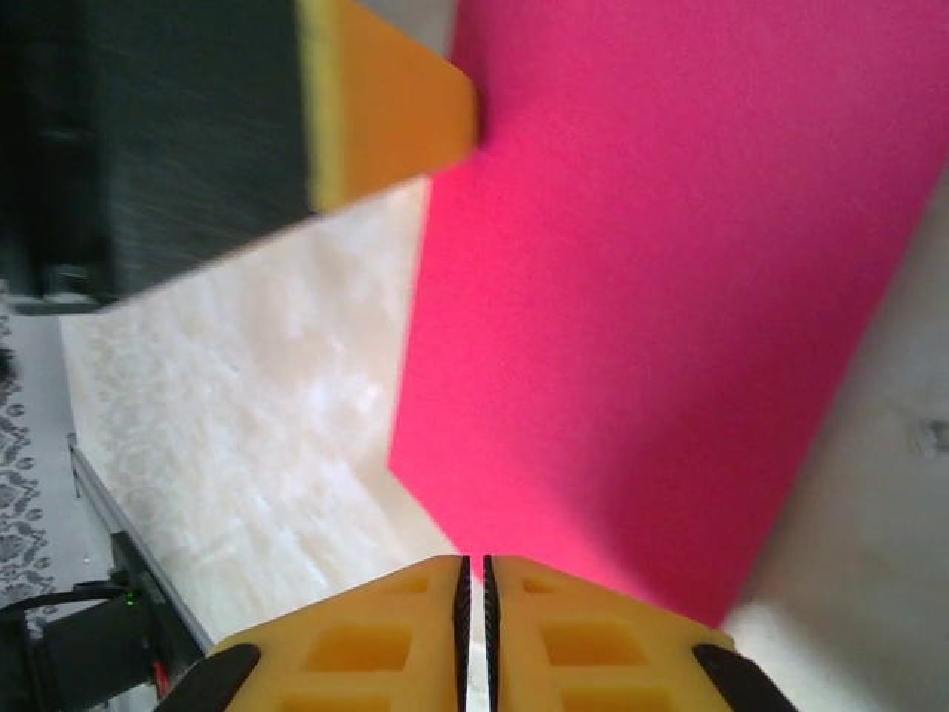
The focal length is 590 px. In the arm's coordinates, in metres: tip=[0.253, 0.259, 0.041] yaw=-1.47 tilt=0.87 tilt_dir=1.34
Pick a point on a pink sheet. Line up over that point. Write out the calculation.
Pink sheet: pixel (660, 258)
Where the gripper would land: (595, 523)
Gap right in the image ≈ 0.011 m
Gap up in the image ≈ 0.050 m
Image right, in the arm's axes = (cos(yaw), sin(yaw)) = (cos(-1.47), sin(-1.47)) = (0.101, -0.995)
Image up, in the arm's axes = (-sin(yaw), cos(yaw)) = (0.995, 0.101)
Move = gap right · image right + gap up · image up = 0.011 · (0.101, -0.995) + 0.050 · (0.995, 0.101) = (0.051, -0.006) m
Goal = tip + move = (0.253, 0.259) + (0.051, -0.006) = (0.304, 0.253) m
Distance to move = √(0.051² + (-0.006)²) = 0.051 m
Lined up already (within 0.02 m)? 0.051 ≥ 0.02, so no
